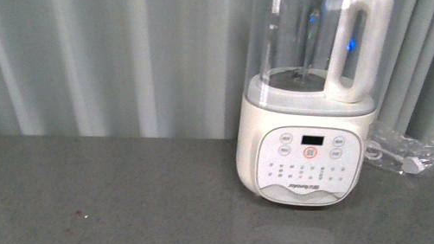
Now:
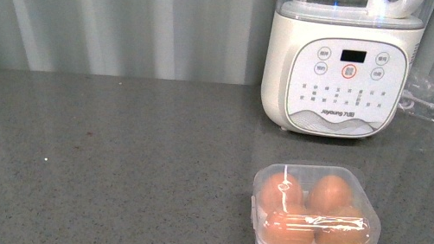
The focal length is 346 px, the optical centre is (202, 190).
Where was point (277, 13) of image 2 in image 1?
[244, 96]
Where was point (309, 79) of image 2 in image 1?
[274, 159]
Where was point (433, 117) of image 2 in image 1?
[399, 169]
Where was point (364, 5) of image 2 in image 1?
[322, 88]
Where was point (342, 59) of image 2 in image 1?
[303, 142]
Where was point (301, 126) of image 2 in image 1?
[271, 198]
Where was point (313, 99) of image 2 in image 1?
[280, 175]
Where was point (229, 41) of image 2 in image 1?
[207, 101]
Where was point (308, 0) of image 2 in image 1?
[271, 84]
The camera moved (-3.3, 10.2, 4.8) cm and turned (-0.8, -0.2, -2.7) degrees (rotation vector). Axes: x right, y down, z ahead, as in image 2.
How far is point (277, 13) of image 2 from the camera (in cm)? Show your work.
In image 1: (244, 96)
Lens distortion: small
With the camera's turn undone = (244, 96) rotated by (0.8, 0.2, 2.7) degrees = (250, 93)
Parallax in y = 93 - 13 = 80 px
Pixels from centre = 93 - 190 = -97 px
Depth = (focal length · move down - pixels from centre · move ahead) / parallax = (346 · 10.2 - (-97) · 4.8) / 80 = (3529.2 - (-465.6)) / 80 = 3994.8 / 80 = 49.9 cm
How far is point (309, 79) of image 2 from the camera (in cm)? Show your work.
In image 1: (274, 159)
Lens distortion: small
With the camera's turn undone = (274, 159) rotated by (0.8, 0.2, 2.7) degrees = (277, 158)
Parallax in y = 158 - 79 = 79 px
Pixels from centre = 158 - 190 = -32 px
Depth = (focal length · move down - pixels from centre · move ahead) / parallax = (346 · 10.2 - (-32) · 4.8) / 79 = (3529.2 - (-153.6)) / 79 = 3682.8 / 79 = 46.6 cm
